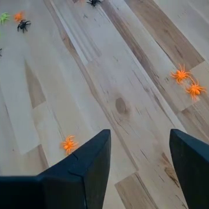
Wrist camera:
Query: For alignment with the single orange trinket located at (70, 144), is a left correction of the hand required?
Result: Yep.
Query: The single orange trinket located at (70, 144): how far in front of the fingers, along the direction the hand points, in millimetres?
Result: 176mm.
